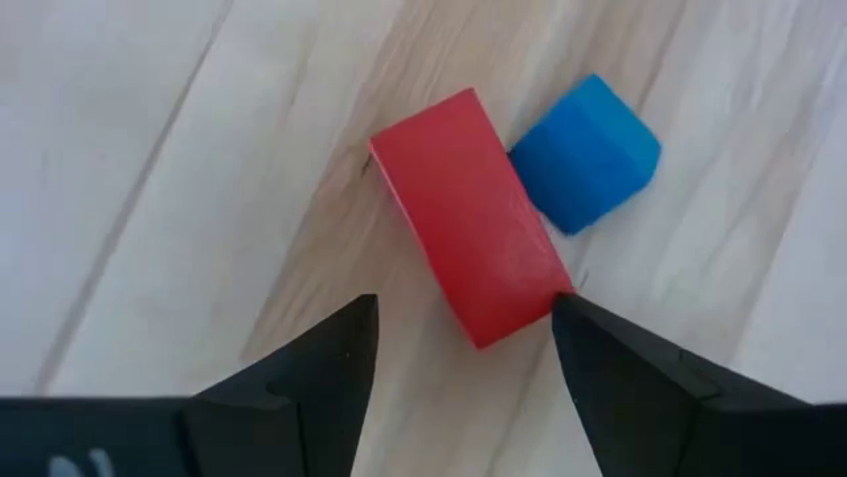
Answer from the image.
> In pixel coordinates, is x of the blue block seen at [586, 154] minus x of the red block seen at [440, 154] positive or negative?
Positive.
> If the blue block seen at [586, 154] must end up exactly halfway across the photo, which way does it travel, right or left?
Left.
